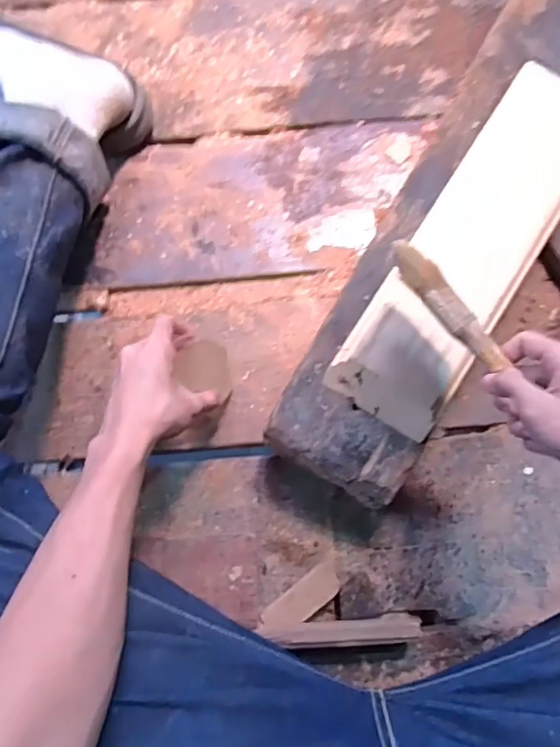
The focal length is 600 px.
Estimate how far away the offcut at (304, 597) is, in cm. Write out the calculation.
Opposite edges: (260, 632), (335, 568)
Physical size: about 9.9 cm
Size in the image = sqrt((335 - 260)^2 + (632 - 568)^2) = 99 px
Depth = focal length * physical size / size in the image = 600 * 9.9 / 99 = 60.0 cm
